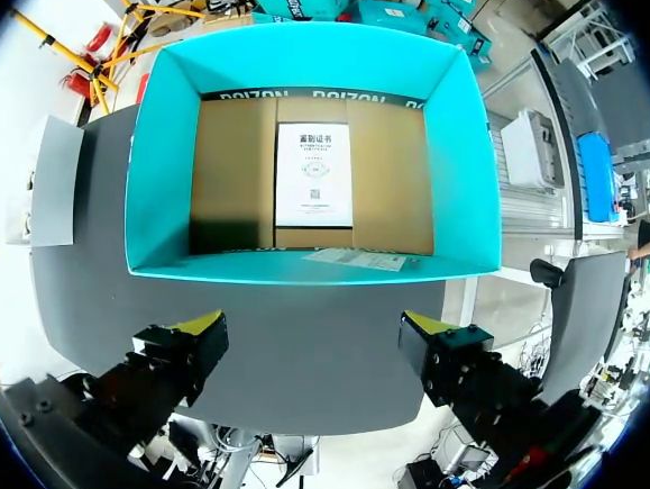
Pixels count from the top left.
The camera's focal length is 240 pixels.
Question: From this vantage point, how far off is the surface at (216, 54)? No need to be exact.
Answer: 21 cm, roughly.

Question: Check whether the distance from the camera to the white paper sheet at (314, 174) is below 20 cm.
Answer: No

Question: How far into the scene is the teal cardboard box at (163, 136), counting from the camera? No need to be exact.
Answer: Somewhere near 23 cm.

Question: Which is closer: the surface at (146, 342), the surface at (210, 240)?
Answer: That's the surface at (146, 342).

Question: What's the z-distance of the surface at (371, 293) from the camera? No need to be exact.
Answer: It's roughly 36 cm from the lens.

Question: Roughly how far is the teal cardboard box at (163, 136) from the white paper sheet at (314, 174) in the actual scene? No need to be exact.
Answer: approx 23 cm

